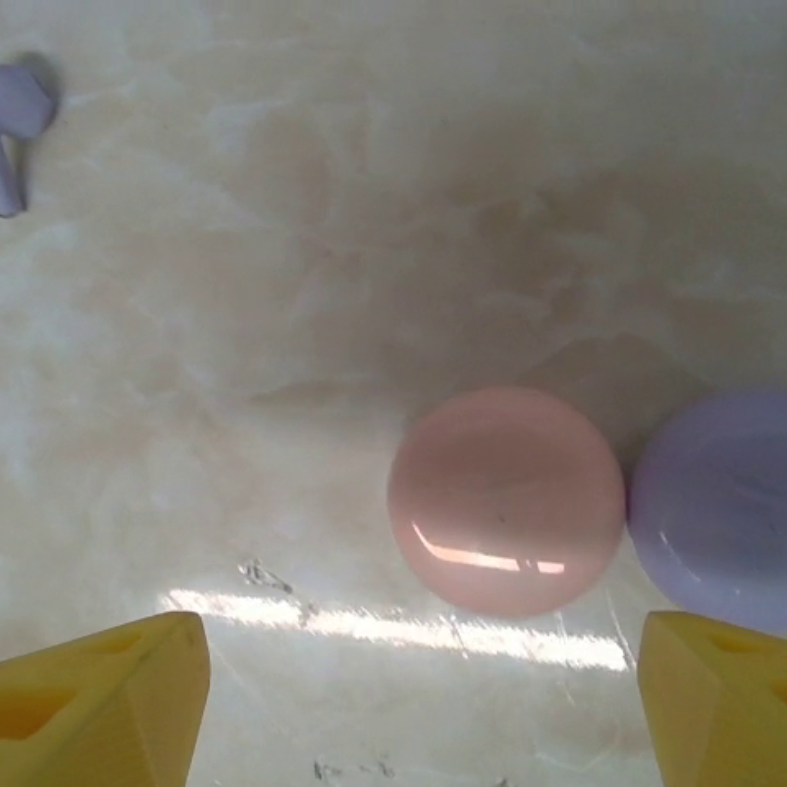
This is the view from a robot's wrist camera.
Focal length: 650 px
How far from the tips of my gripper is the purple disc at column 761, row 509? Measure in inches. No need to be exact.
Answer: ~3 inches.
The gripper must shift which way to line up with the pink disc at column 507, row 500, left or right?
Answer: Right.
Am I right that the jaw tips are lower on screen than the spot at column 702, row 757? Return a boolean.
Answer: False.
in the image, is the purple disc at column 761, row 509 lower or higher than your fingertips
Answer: Higher.
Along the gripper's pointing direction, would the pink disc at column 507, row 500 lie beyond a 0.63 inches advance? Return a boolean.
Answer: True
